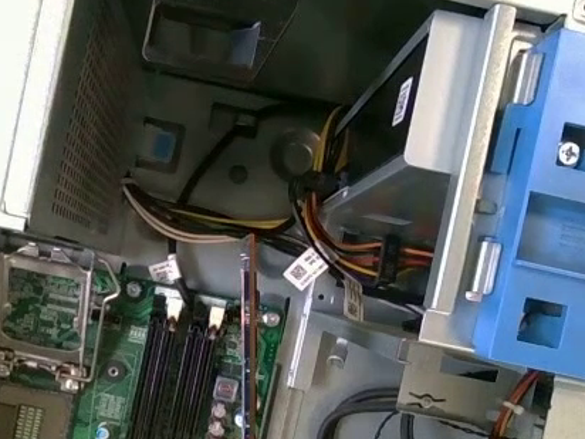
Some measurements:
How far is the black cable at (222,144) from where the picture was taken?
about 29.5 cm
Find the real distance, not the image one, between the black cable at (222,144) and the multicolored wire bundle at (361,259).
about 9.5 cm
